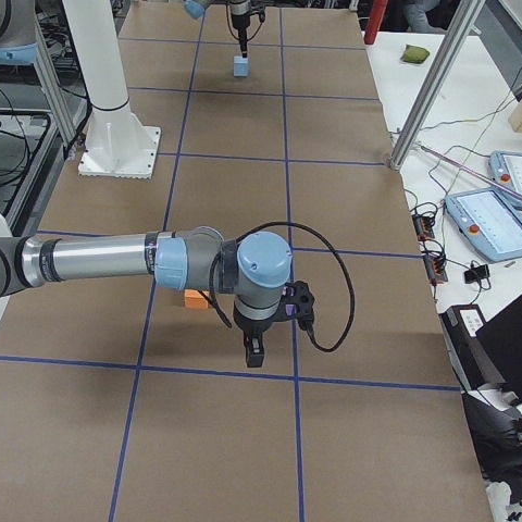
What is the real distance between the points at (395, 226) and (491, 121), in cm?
90.1
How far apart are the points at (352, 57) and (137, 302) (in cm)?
154.7
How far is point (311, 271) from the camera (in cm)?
118.8
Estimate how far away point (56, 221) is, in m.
1.289
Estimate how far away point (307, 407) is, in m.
0.961
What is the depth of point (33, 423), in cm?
94.0
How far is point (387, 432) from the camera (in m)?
0.932
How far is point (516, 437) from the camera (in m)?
0.976
